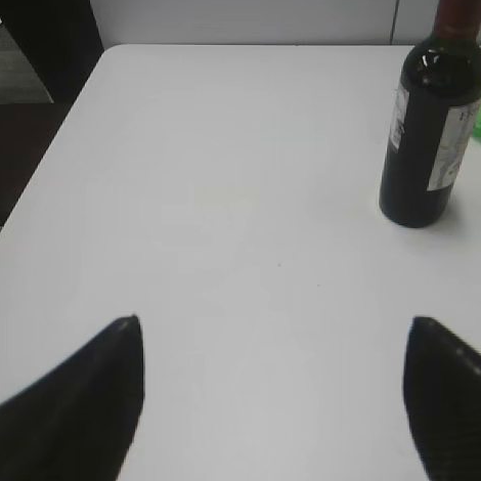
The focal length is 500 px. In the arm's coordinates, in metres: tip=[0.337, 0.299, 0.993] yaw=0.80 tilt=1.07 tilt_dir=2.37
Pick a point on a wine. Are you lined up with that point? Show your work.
Wine: pixel (432, 123)
Where the gripper would land, going straight down: below the picture
Gap right in the picture ~ 0.115 m
Gap up in the picture ~ 0.229 m
Picture right, in the arm's axes = (cos(yaw), sin(yaw)) = (cos(0.80), sin(0.80)) = (0.697, 0.717)
Picture up, in the arm's axes = (-sin(yaw), cos(yaw)) = (-0.717, 0.697)
Move = gap right * picture right + gap up * picture up = 0.115 * (0.697, 0.717) + 0.229 * (-0.717, 0.697) = (-0.084, 0.242) m
New position = tip + move = (0.337, 0.299) + (-0.084, 0.242) = (0.253, 0.541) m
Length of the move = sqrt((-0.084)**2 + 0.242**2) = 0.256 m
Lined up (within 0.02 m)? 0.256 >= 0.02, so no
